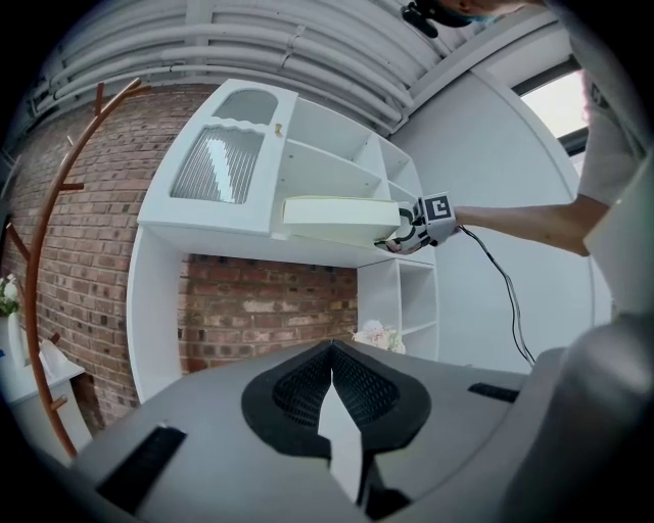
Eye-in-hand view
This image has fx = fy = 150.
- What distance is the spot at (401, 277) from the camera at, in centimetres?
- About 77.4cm
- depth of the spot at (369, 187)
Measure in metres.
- About 0.614m
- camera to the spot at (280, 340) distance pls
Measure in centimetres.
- About 58.2cm
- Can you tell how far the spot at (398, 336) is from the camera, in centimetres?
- About 42.1cm
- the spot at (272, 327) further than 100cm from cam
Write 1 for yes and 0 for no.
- 0
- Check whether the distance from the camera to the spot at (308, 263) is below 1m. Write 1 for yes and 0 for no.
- 1
